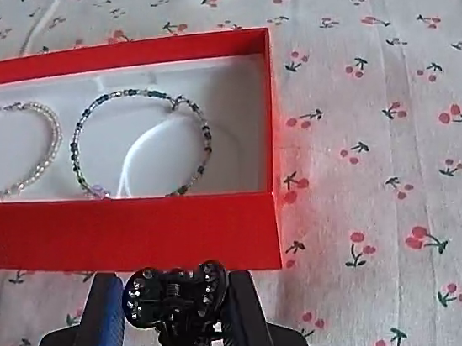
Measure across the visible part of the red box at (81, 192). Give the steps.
Physical span ~ 10.9 cm
Edge pixels: (80, 47), (83, 272)
Span in the image = sqrt((83 - 80)**2 + (272 - 47)**2) = 225 px
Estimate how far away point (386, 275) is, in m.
0.191
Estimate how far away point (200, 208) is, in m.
0.182
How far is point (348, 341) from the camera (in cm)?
17.8
